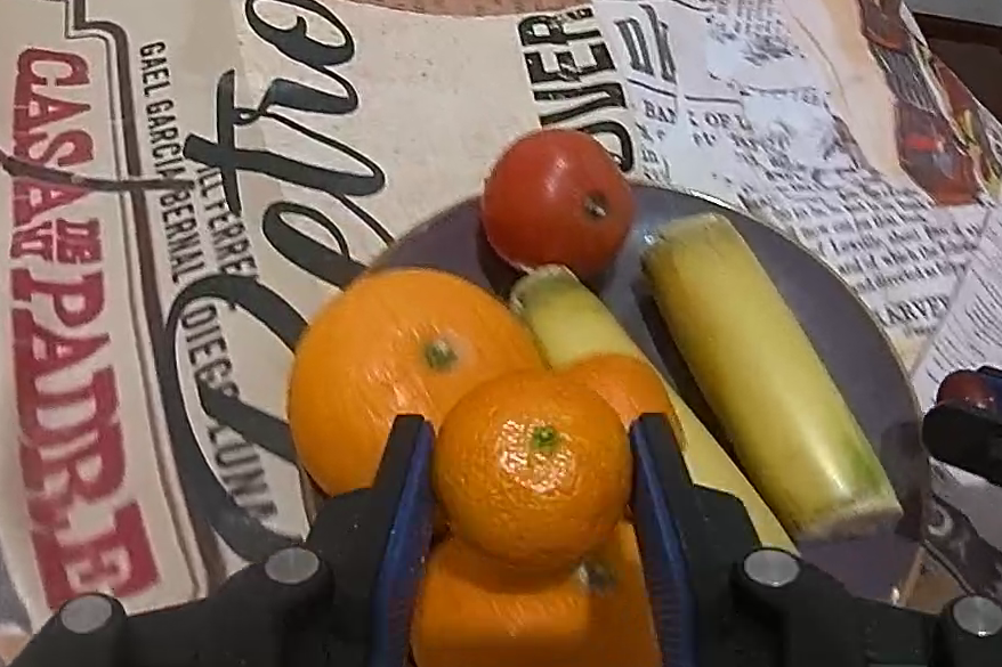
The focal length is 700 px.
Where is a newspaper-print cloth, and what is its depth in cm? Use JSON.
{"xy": [78, 230], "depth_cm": 22.8}
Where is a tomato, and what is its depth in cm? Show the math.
Pixel: (557, 201)
Endpoints: (482, 185), (634, 219)
Span in the image = sqrt((634 - 482)**2 + (219 - 185)**2) = 156 px
Real span ~ 4.9 cm
Depth = focal length * real span / span in the image = 700 * 4.9 / 156 = 22.0 cm
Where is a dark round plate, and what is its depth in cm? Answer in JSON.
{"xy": [878, 355], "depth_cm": 22.2}
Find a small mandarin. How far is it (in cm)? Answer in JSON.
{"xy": [534, 473], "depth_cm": 9.9}
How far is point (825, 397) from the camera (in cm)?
18.7
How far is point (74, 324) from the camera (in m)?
0.20
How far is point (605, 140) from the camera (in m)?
0.30
